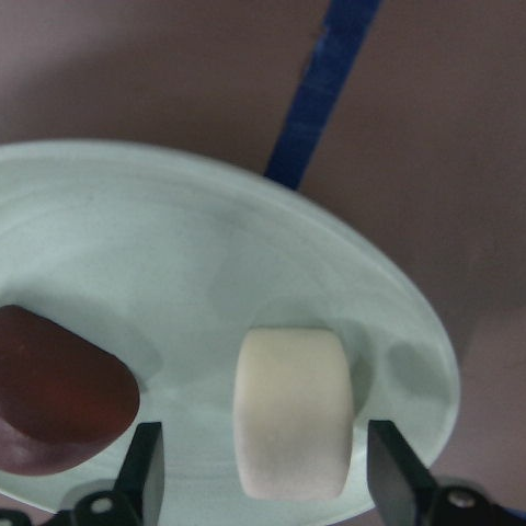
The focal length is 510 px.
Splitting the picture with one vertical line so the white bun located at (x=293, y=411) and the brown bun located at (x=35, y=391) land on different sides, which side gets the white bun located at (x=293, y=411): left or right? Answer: right
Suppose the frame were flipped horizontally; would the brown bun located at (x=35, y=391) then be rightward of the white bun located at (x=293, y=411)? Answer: yes
